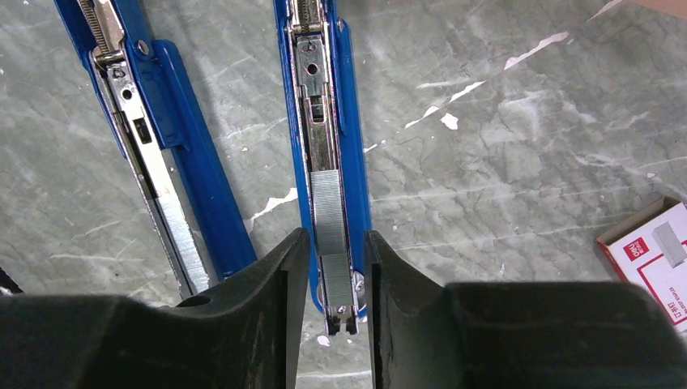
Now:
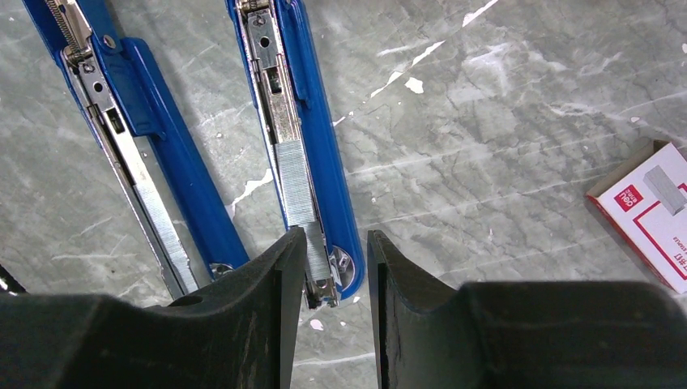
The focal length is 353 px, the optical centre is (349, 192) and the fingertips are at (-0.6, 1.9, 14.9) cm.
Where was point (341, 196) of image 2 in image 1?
[364, 221]
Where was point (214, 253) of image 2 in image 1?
[227, 264]
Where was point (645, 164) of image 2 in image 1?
[656, 220]
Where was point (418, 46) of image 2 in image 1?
[458, 83]
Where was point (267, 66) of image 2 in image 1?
[312, 94]
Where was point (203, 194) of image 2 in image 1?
[223, 208]
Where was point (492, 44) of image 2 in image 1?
[530, 89]
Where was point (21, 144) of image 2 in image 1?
[26, 136]
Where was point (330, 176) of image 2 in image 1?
[355, 201]
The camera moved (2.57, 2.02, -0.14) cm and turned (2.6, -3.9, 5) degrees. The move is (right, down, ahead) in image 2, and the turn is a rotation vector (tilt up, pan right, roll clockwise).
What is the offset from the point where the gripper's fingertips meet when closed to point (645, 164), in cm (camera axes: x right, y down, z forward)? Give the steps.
In image 1: (656, 220)
Lens distortion: small
Corrected for the turn = (656, 220) rotated by (-2.6, 3.9, -5) degrees = (704, 209)
Disparity in x = 704 - 645 = 59 px
Pixels from centre = 704 - 349 = 355 px
Depth = (focal length · move right - pixels from centre · move ahead) / disparity = (353 · 2.57 - 355 · (-0.14)) / 59 = (907.21 - (-49.7)) / 59 = 956.91 / 59 = 16.2 cm
Right of the camera ≈ 13.8 cm
Down from the camera ≈ -1.3 cm
From the fingertips = (right, down, depth) - fingertips = (13.8, -1.3, 16.2) - (-0.6, 1.9, 14.9) = (14.4, -3.2, 1.3) cm
Would the fingertips close on that exact spot? no
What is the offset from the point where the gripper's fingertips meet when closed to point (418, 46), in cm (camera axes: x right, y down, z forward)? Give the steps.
In image 1: (458, 83)
Lens distortion: small
Corrected for the turn = (458, 83) rotated by (-2.6, 3.9, -5) degrees = (474, 88)
Disparity in x = 474 - 418 = 56 px
Pixels from centre = 474 - 349 = 125 px
Depth = (focal length · move right - pixels from centre · move ahead) / disparity = (353 · 2.57 - 125 · (-0.14)) / 56 = (907.21 - (-17.5)) / 56 = 924.71 / 56 = 16.5 cm
Right of the camera = (x - centre x) · depth / focal length = (418 - 349) · 16.5 / 353 = 3.2 cm
Down from the camera = (y - centre y) · depth / focal length = (46 - 192) · 16.5 / 353 = -6.8 cm
From the fingertips = (right, down, depth) - fingertips = (3.2, -6.8, 16.5) - (-0.6, 1.9, 14.9) = (3.8, -8.7, 1.6) cm
Would the fingertips close on that exact spot? no
